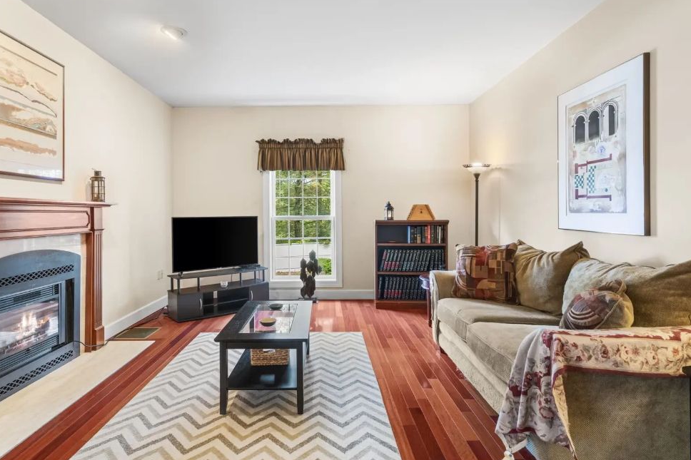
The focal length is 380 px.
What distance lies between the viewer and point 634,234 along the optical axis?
256cm

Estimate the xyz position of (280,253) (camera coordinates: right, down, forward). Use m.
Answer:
(-0.94, 0.33, 5.39)

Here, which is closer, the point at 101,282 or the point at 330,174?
the point at 101,282

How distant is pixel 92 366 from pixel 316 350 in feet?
5.99

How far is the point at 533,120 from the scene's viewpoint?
371cm

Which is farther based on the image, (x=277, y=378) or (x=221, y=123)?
(x=221, y=123)

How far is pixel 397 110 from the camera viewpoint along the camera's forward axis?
17.4ft

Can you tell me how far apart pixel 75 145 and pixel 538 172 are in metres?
4.17

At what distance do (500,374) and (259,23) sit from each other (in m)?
2.93

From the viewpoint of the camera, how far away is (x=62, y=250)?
9.59 feet

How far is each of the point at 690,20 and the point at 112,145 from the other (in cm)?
450

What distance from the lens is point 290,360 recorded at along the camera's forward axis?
2.87m

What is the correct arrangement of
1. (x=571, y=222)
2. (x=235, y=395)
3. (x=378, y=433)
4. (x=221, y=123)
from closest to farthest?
(x=378, y=433), (x=235, y=395), (x=571, y=222), (x=221, y=123)

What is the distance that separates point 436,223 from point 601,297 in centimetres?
298

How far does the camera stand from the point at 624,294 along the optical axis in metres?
2.06

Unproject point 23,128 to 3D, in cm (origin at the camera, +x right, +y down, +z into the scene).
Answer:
(-228, -72, 252)

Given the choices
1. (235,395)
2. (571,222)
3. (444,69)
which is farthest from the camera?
(444,69)

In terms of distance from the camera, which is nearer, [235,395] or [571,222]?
[235,395]

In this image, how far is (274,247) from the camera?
17.6 ft

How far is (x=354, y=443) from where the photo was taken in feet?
6.76

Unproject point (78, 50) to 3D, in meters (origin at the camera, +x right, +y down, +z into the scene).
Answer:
(-2.33, -1.57, 3.12)

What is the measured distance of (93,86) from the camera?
3330mm

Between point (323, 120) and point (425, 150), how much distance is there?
1.49 meters
